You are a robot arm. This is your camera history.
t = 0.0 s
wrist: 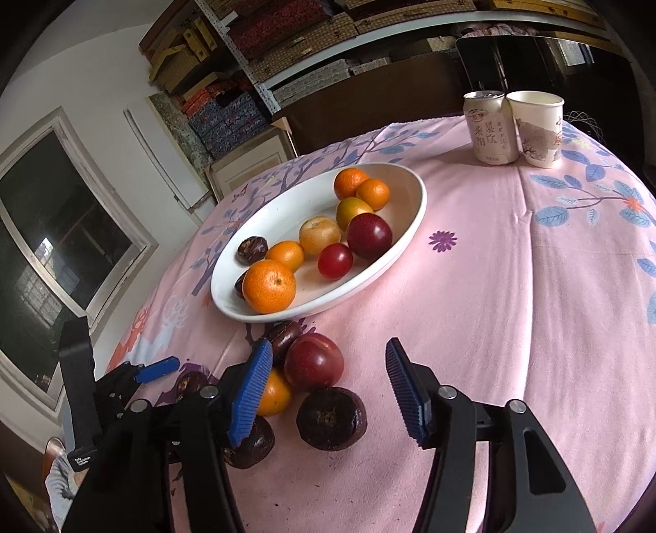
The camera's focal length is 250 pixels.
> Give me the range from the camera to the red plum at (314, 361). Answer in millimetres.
145
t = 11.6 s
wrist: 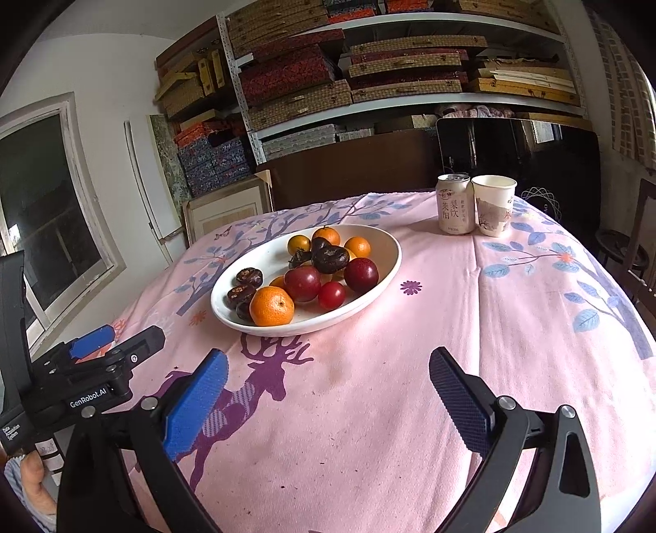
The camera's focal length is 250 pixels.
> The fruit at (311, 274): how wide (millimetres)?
40
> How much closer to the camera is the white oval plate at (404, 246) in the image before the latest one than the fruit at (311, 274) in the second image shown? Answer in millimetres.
84
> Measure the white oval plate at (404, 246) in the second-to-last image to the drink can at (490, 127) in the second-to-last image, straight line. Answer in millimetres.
201
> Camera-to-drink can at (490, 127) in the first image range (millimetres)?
207
